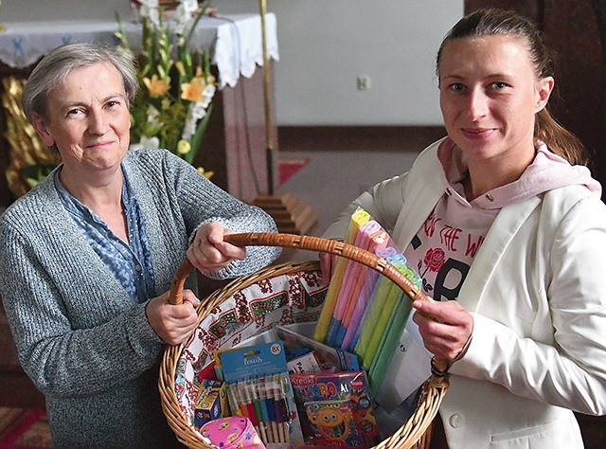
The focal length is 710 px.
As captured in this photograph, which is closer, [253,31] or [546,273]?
[546,273]

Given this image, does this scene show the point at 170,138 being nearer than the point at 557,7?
No

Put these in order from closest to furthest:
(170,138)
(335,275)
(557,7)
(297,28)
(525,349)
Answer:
(525,349)
(335,275)
(557,7)
(170,138)
(297,28)

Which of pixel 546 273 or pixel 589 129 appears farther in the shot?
pixel 589 129

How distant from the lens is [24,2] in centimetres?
618

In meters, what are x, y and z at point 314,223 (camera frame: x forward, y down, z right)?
(4.03, -0.01, 0.07)

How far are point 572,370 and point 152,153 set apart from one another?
88 centimetres

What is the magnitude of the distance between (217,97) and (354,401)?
2315mm

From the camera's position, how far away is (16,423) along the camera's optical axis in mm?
2299

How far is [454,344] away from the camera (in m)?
1.07

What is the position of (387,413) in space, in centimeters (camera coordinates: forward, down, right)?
(129, 34, 15)

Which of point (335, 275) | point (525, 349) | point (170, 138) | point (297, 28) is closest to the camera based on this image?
point (525, 349)

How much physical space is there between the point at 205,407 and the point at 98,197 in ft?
1.42

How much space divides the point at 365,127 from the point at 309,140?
0.51 m

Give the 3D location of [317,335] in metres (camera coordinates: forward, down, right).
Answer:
(1.37, 0.21, 0.03)

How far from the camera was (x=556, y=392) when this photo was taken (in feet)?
3.51

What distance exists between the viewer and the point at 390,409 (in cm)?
128

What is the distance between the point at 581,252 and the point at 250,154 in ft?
9.16

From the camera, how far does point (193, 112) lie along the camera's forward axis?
294 centimetres

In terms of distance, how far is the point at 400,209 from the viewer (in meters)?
1.51

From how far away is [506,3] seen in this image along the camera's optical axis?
5.59 ft

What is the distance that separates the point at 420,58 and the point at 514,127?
498 cm

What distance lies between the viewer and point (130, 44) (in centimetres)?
317
